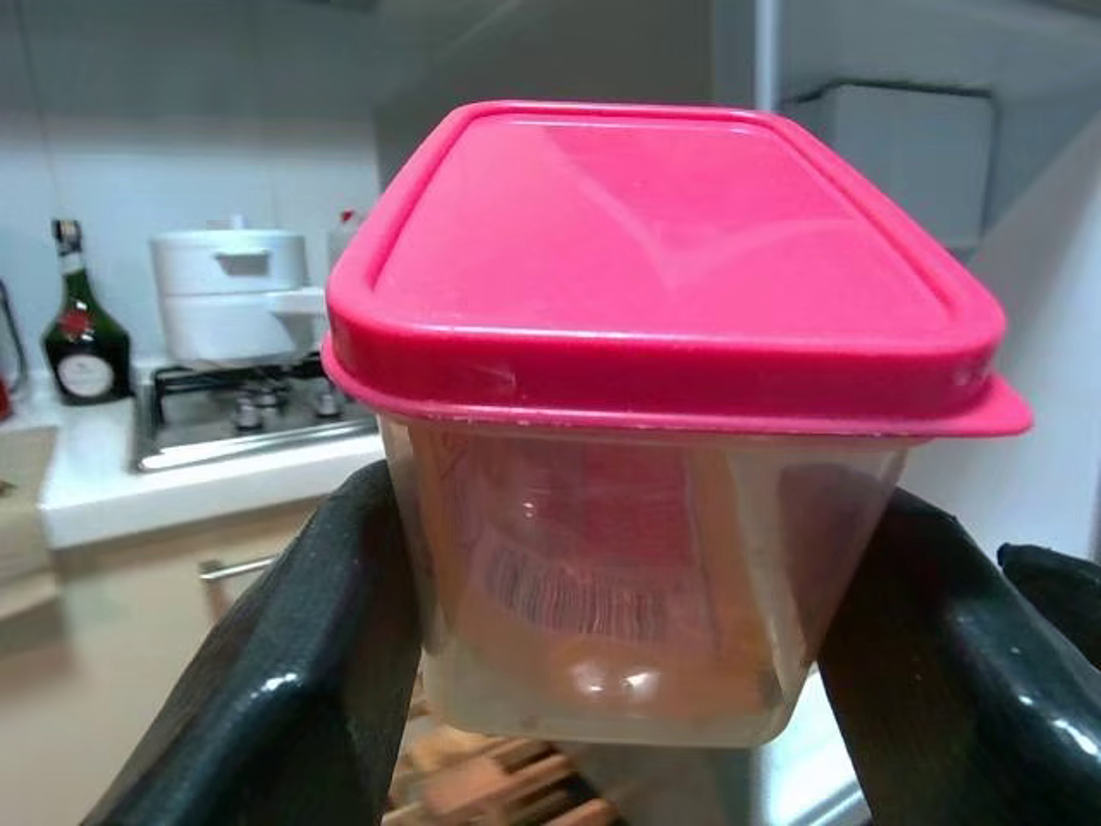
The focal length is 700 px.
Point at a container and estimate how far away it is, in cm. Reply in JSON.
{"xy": [663, 431], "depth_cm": 5.8}
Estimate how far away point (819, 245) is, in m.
0.076
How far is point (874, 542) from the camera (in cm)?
7.6
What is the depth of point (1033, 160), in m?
0.484
